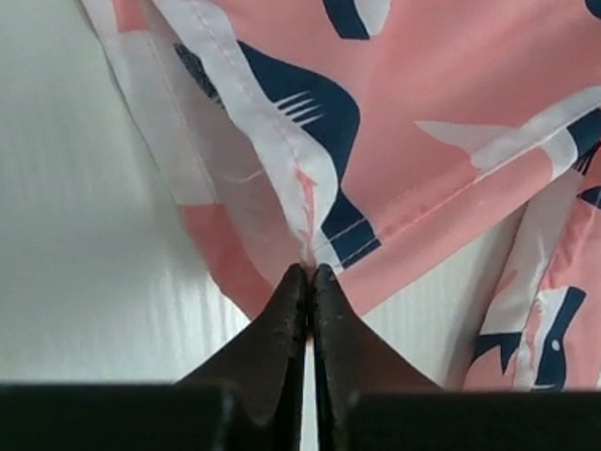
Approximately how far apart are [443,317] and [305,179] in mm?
96

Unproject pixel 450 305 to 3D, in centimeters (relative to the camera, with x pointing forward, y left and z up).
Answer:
(23.5, -5.6, -3.0)

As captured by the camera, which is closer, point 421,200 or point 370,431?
point 370,431

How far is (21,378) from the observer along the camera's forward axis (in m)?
0.160

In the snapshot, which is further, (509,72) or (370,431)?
(509,72)

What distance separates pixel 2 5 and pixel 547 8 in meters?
0.172

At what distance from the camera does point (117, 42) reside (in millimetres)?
156

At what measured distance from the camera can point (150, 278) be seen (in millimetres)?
173

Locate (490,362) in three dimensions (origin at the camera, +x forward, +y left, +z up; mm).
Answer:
(235, -71, -51)

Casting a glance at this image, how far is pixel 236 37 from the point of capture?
166 mm

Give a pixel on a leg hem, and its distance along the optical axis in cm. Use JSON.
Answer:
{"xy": [263, 153], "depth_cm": 16.3}

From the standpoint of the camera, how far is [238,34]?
166 millimetres

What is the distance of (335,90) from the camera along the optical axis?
0.581 ft

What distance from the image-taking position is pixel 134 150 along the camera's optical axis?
0.540ft

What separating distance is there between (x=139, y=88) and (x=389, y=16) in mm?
78

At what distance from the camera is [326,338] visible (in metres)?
0.102

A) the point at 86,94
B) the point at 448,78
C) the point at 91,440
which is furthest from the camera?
the point at 448,78

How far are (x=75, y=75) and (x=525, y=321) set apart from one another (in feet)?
0.582
